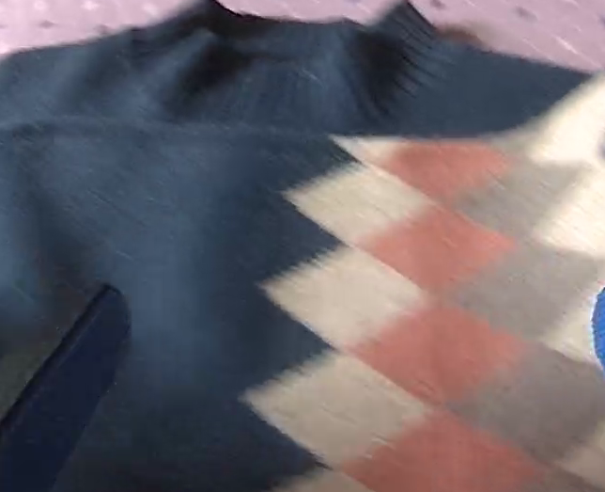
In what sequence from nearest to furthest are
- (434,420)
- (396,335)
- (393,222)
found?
(434,420) < (396,335) < (393,222)

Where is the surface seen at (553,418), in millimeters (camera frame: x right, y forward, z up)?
(74, 162, -56)

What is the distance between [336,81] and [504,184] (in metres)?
0.098

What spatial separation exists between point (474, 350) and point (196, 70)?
19.4 centimetres

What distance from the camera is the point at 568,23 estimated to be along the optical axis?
291 millimetres

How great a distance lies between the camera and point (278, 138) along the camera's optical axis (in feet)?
0.843

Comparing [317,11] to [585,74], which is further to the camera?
[317,11]

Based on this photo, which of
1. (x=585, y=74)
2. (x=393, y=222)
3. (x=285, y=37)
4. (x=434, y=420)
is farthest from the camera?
(x=285, y=37)

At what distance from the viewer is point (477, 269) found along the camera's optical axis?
198mm

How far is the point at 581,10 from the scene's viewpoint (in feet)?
0.974

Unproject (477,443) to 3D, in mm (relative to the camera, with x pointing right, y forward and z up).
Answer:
(51, 165, -62)

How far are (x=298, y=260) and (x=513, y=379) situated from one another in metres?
0.091

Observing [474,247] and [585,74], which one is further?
[585,74]

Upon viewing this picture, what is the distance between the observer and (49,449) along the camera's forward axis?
0.275 feet

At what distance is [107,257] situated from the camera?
0.236 metres

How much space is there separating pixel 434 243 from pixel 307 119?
9.0 cm

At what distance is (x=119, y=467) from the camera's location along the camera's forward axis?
0.185m

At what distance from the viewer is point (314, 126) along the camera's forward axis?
10.19 inches

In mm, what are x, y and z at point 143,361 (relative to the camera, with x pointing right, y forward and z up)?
(-59, 209, -45)

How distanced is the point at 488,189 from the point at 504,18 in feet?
0.480

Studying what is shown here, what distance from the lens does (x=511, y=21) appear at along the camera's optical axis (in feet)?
0.980

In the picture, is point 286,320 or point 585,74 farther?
point 585,74

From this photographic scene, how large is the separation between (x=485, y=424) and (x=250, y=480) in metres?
0.074
